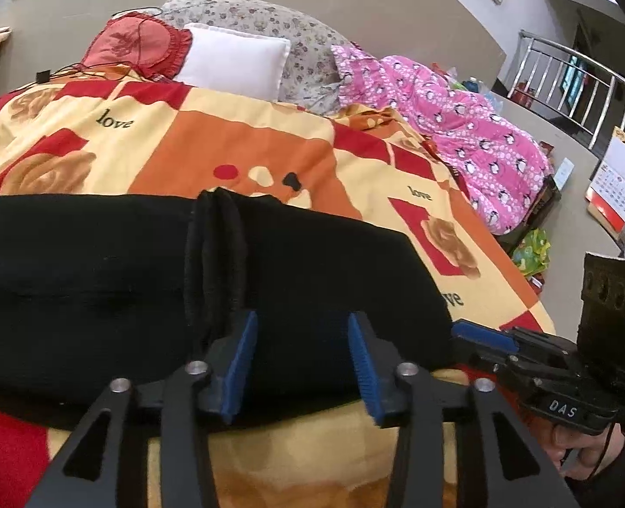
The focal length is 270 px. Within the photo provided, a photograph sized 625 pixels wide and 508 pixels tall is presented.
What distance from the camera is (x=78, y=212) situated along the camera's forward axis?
4.53 inches

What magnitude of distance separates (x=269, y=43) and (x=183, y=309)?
3.287ft

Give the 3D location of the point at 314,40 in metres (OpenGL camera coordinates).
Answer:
(0.018, 0.872, -0.836)

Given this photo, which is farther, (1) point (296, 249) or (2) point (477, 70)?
(2) point (477, 70)

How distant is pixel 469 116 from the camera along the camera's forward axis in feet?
2.792

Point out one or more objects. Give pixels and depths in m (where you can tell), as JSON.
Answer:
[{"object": "red cushion", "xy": [140, 47], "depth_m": 0.532}, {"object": "pink quilt", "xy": [458, 138], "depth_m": 0.890}, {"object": "black pants", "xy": [98, 277], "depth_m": 0.101}, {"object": "blanket", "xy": [8, 441]}, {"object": "white pillow", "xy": [233, 65], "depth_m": 0.688}]

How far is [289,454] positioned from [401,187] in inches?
16.95

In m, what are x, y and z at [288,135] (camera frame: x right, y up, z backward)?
(-0.034, 0.171, -0.358)

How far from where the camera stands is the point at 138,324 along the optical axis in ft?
0.331

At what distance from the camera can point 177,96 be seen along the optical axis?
295 mm

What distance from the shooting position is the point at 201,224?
0.133 m

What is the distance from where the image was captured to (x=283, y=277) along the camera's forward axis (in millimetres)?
141

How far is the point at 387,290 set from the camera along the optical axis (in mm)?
171

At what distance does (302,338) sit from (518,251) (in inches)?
65.75

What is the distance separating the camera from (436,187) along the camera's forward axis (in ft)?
1.626

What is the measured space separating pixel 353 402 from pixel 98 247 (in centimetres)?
16.0

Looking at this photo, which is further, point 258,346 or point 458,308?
point 458,308
